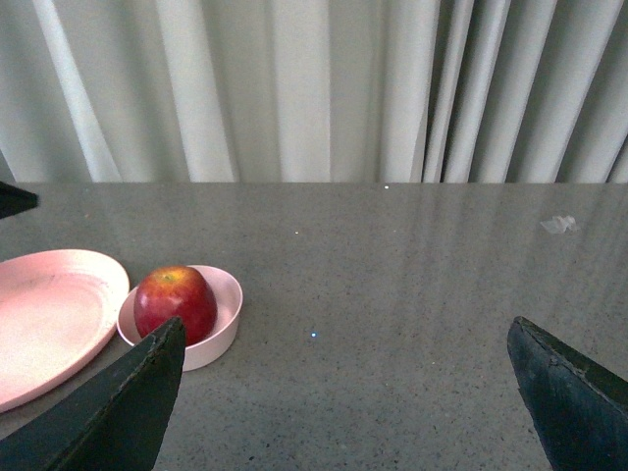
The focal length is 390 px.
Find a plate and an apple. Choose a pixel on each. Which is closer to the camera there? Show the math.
Plate: pixel (62, 296), depth ≈ 44.8 cm
Apple: pixel (175, 289), depth ≈ 35.3 cm
Compare the depths: 35.3 < 44.8
Closer: apple
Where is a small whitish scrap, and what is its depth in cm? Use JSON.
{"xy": [559, 225], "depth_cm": 59.3}
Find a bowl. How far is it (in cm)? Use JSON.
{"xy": [226, 287], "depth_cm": 41.9}
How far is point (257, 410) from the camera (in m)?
0.331
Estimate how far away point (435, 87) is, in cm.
61.8
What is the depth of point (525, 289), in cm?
46.4
